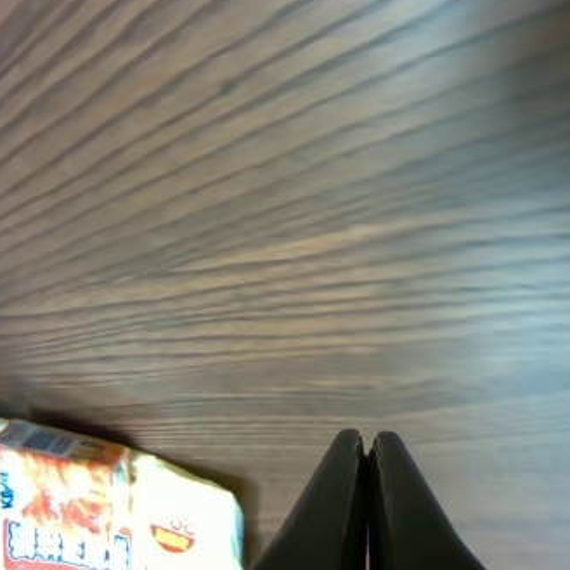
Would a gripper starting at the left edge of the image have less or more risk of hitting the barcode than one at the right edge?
More
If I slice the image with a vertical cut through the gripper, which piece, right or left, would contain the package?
Left
